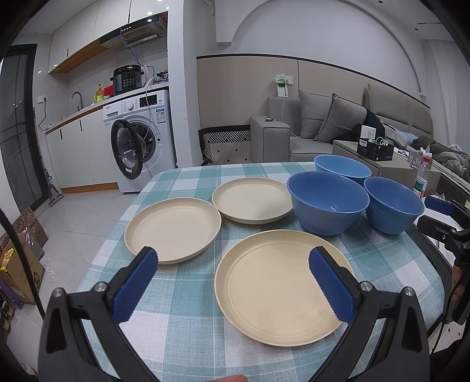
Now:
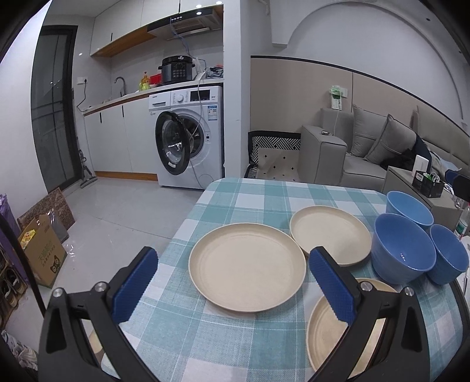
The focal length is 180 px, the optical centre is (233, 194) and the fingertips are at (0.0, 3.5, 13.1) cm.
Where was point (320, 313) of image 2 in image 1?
[234, 262]
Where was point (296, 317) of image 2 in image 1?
[213, 268]
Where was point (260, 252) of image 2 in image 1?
[186, 220]
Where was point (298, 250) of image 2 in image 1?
[215, 212]
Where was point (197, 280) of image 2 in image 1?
[133, 246]
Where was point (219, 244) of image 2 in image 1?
[152, 218]
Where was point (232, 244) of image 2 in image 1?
[163, 217]
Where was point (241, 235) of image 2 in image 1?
[171, 209]
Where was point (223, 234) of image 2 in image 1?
[155, 210]
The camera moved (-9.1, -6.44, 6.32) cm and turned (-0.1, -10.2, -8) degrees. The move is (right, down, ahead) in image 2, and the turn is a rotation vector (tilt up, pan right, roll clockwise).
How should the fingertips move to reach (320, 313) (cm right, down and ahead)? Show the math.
Match in image 1: (234, 262)
Lens distortion: too large to triangulate
Estimated depth ~ 19.3 cm
Right of the camera ~ 12.4 cm
Down from the camera ~ 17.0 cm
Offset = (right, down, depth) - fingertips = (12.4, 17.0, 19.3) - (0.0, 3.5, 13.1) = (12.4, 13.5, 6.2) cm
Would closing now pinch that exact spot? no
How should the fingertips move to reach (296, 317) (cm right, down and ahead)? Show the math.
Match in image 1: (213, 268)
Lens distortion: too large to triangulate
Estimated depth ~ 20.6 cm
Right of the camera ~ 9.2 cm
Down from the camera ~ 17.8 cm
Offset = (right, down, depth) - fingertips = (9.2, 17.8, 20.6) - (0.0, 3.5, 13.1) = (9.2, 14.3, 7.5) cm
Would closing now pinch that exact spot? no
